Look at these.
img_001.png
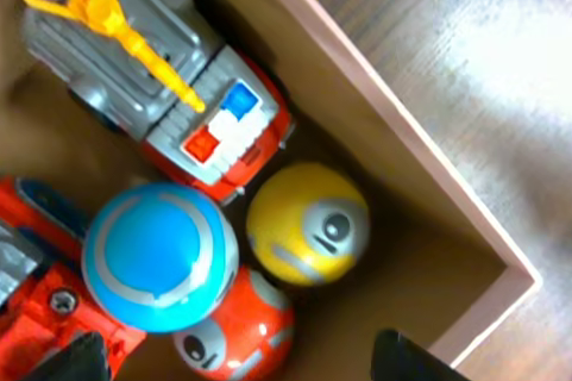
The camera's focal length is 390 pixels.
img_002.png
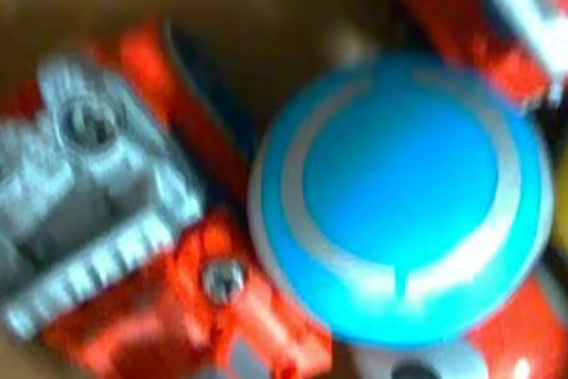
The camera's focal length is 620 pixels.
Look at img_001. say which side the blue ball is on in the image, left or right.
left

